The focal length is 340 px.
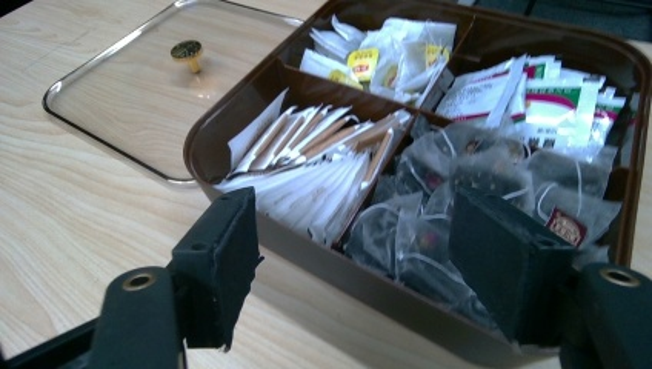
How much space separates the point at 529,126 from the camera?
0.775 ft

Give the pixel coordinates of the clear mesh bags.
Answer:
[477,177]

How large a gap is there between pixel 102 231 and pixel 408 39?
0.982 ft

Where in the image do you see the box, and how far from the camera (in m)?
[202, 145], 0.228 m

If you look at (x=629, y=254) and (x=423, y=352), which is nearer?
(x=629, y=254)

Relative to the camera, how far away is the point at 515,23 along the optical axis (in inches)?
10.87

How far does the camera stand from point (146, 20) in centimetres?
43.8

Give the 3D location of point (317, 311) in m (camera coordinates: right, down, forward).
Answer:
(-0.005, 0.082, 0.214)

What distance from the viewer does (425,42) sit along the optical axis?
0.294 metres

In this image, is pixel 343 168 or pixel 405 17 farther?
pixel 405 17

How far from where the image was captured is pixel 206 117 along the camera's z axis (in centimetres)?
23.2

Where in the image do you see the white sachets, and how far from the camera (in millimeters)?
[308,162], 227 millimeters

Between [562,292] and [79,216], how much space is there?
1.052ft

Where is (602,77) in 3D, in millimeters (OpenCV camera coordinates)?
(204, -79, 245)

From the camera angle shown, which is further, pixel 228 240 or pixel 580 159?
pixel 580 159

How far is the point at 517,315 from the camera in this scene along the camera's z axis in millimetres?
71

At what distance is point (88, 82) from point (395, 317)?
0.403m

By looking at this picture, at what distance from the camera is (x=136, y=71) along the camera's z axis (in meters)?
0.377

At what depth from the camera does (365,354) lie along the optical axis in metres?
0.198

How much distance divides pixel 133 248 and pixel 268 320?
12.0 cm
